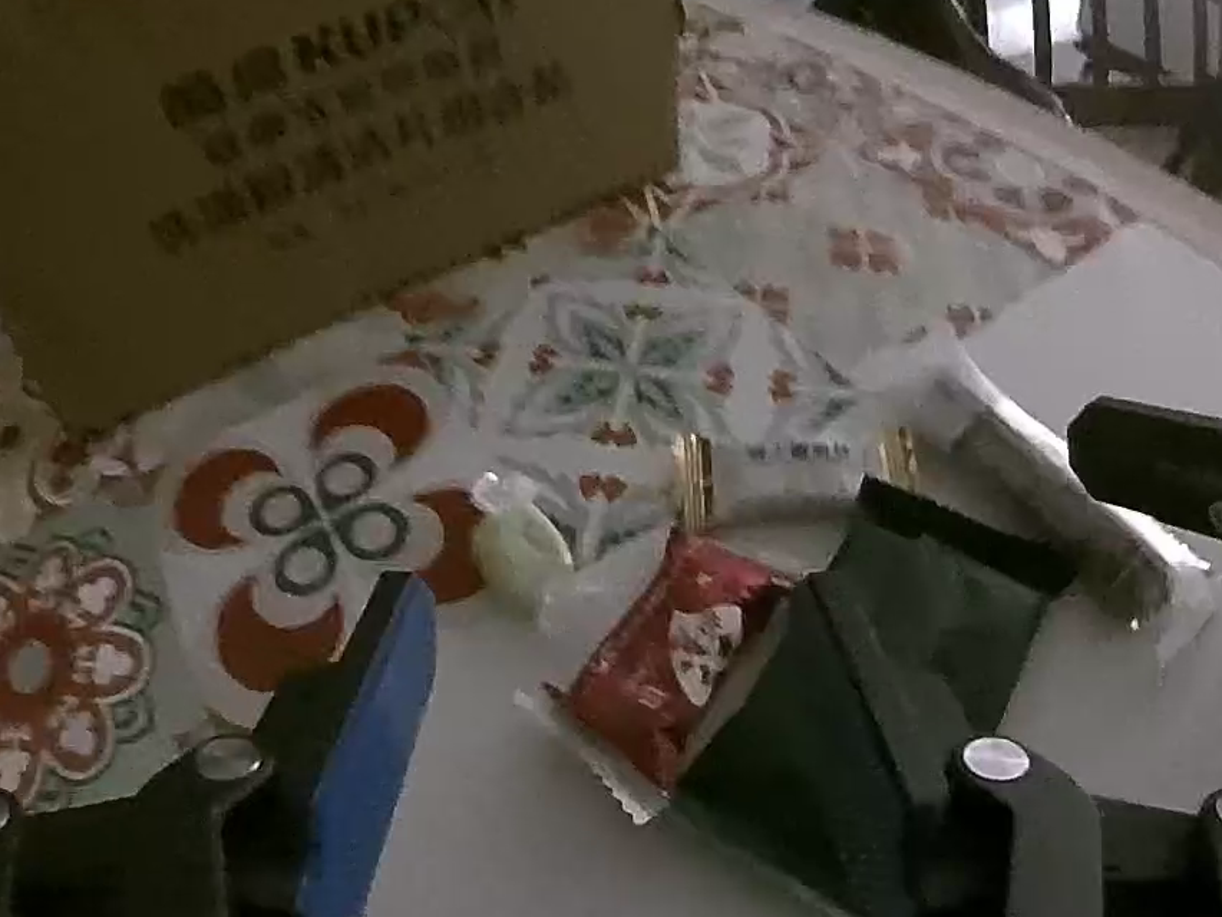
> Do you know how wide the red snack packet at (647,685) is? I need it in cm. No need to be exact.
2
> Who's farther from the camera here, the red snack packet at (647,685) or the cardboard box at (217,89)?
cardboard box
